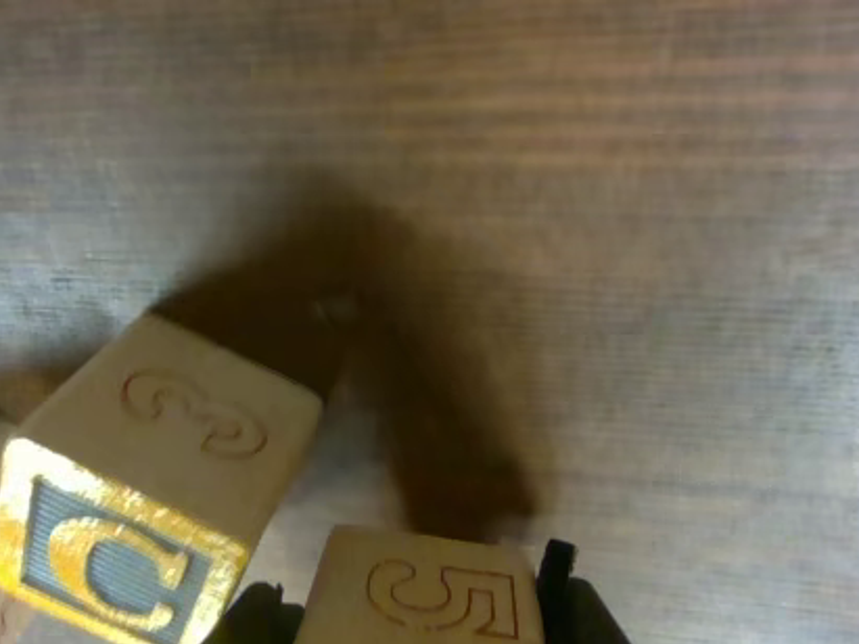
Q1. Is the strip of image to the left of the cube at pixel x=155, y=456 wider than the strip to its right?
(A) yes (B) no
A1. B

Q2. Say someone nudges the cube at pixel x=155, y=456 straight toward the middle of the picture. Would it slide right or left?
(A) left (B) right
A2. B

